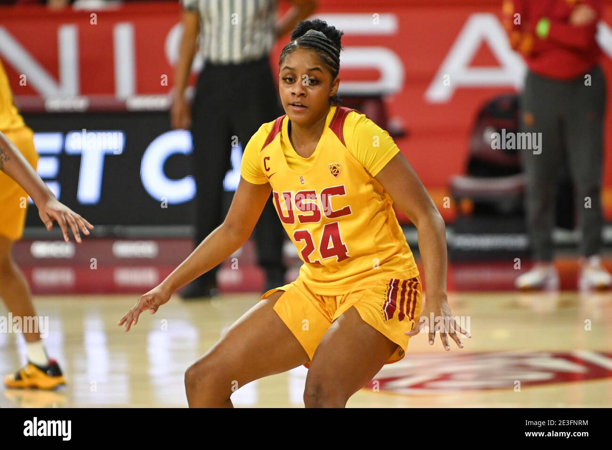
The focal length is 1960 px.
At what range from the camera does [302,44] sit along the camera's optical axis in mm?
6621

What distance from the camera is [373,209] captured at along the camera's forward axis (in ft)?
22.0

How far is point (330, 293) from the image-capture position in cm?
676

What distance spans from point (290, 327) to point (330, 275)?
259mm

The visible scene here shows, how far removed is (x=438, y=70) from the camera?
61.2 feet

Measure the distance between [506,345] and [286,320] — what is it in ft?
13.7

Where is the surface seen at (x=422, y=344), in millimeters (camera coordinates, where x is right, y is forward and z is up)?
(650, 10937, -669)

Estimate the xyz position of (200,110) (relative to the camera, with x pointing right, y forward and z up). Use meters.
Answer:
(-0.73, 13.48, 0.79)

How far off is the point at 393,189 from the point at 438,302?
19.4 inches

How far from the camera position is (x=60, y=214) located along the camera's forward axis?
6453mm

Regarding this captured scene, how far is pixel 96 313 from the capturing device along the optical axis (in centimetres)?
1305

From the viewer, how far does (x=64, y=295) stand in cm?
1445

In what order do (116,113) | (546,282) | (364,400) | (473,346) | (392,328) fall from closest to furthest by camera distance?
(392,328) < (364,400) < (473,346) < (546,282) < (116,113)

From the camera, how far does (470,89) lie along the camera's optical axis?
18469 mm

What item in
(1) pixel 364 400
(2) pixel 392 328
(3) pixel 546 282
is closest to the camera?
(2) pixel 392 328

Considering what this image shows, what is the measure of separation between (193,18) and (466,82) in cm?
541

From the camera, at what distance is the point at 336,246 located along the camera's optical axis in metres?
6.68

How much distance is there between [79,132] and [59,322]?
4886 millimetres

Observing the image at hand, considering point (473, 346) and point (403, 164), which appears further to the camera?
point (473, 346)

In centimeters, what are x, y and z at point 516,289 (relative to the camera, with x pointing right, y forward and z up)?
(154, 1434, -47)

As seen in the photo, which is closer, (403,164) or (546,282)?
(403,164)

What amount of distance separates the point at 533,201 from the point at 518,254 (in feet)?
8.87
